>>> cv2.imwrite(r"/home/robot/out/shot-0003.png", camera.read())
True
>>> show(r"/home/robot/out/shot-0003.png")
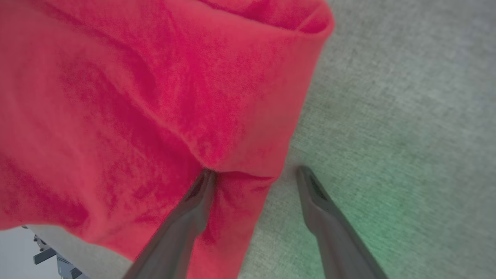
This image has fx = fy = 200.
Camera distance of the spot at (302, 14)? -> 0.08 meters
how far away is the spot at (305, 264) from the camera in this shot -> 0.10 meters
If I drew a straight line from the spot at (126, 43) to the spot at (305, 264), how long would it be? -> 0.15 meters
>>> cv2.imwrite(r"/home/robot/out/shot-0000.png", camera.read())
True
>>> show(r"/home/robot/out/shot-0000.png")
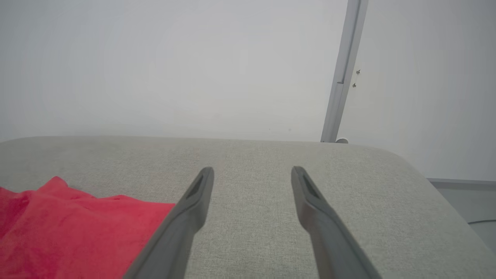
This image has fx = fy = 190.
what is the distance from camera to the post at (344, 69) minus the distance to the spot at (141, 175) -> 0.26 meters
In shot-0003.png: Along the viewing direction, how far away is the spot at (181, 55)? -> 0.10 meters
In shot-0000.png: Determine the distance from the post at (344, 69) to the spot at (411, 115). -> 0.31 meters
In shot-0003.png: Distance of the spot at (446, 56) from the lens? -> 0.07 meters
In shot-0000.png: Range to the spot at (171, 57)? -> 0.54 meters
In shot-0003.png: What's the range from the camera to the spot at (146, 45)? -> 0.10 meters
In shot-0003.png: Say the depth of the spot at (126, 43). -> 0.10 meters
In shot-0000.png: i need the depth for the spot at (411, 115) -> 0.65 meters
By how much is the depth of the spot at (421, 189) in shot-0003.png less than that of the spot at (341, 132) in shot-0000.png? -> 0.62 meters
